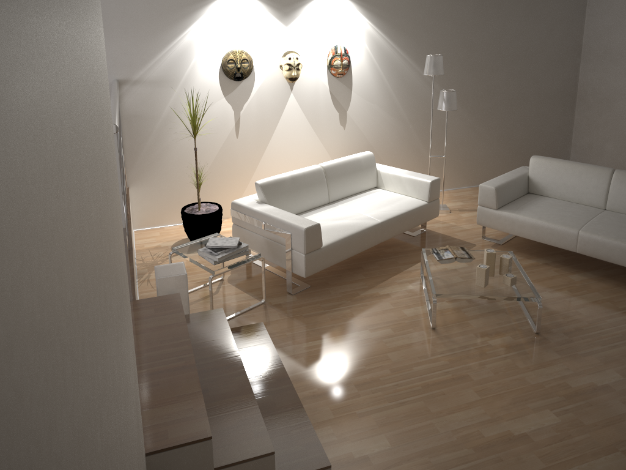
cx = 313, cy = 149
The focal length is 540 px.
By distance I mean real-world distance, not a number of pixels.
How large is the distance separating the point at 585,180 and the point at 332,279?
2.44 meters

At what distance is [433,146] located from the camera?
20.6 feet

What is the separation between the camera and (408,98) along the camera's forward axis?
6034 millimetres

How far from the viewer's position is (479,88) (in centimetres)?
632

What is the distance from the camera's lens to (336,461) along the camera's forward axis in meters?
2.53

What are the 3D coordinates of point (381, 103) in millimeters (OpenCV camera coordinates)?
(762, -504, 5934)

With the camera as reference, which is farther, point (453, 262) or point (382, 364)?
point (453, 262)

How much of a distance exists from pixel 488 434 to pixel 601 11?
17.9ft

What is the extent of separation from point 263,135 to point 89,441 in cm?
519

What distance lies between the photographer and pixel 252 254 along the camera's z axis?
12.5ft

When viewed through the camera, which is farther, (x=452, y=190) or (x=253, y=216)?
(x=452, y=190)

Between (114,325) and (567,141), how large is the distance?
7107 mm

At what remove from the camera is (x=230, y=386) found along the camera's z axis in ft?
8.52

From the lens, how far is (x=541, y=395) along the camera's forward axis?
2.96 m

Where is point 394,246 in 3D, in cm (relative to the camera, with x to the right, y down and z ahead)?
(74, 89, 491)

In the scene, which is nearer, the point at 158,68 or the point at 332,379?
the point at 332,379

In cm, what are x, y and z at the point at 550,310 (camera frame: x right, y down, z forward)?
(169, 115, 381)

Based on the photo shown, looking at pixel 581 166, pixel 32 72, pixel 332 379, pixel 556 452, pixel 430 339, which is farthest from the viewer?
pixel 581 166

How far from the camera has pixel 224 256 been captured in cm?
369

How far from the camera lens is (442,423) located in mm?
2756

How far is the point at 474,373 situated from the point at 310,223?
1.45 meters

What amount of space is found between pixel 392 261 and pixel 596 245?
160 centimetres

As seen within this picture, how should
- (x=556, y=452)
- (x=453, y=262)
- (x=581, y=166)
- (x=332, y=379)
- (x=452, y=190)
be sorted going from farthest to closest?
(x=452, y=190) > (x=581, y=166) > (x=453, y=262) > (x=332, y=379) > (x=556, y=452)
